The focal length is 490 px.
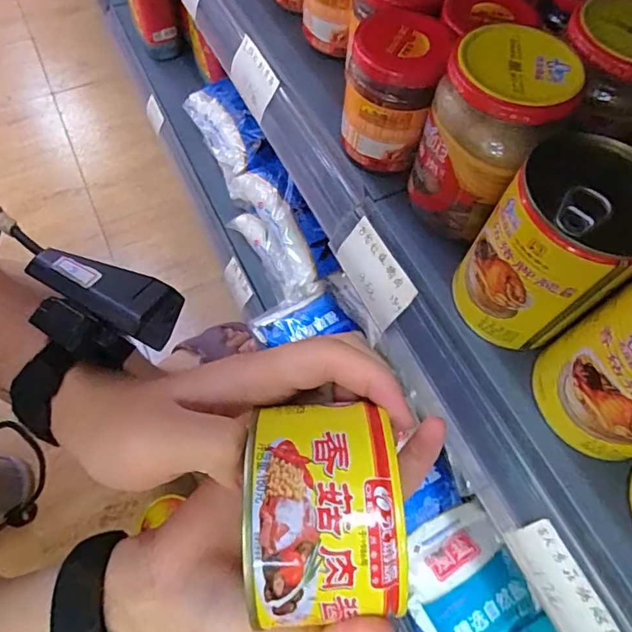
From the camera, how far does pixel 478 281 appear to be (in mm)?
279

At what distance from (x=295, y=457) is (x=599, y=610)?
20.2cm

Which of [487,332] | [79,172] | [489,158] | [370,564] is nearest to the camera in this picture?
[370,564]

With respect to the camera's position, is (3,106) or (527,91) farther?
(3,106)

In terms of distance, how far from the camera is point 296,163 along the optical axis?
39.7cm

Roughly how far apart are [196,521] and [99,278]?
12.0 centimetres

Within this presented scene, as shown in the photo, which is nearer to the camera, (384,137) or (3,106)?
(384,137)

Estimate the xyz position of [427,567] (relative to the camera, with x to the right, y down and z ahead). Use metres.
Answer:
(0.111, 0.244, 0.514)

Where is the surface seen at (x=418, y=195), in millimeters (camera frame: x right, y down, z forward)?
(69, -84, 322)

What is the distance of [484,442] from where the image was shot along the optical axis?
0.993ft

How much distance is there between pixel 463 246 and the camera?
0.322 metres

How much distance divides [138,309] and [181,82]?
2.651 feet

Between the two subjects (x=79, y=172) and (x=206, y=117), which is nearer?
(x=206, y=117)

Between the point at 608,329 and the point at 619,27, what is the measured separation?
0.610 feet

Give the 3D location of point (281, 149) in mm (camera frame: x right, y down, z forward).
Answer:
(-30, -147, 410)

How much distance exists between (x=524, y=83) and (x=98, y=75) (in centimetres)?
114.6

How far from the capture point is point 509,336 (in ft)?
0.953

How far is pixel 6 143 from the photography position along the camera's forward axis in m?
1.050

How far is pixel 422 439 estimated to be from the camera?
0.226 metres

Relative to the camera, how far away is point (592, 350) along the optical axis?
0.775 ft

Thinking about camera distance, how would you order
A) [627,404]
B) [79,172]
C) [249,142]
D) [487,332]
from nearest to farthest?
1. [627,404]
2. [487,332]
3. [249,142]
4. [79,172]

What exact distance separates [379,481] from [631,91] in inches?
10.36

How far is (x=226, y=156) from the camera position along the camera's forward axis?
0.682 meters
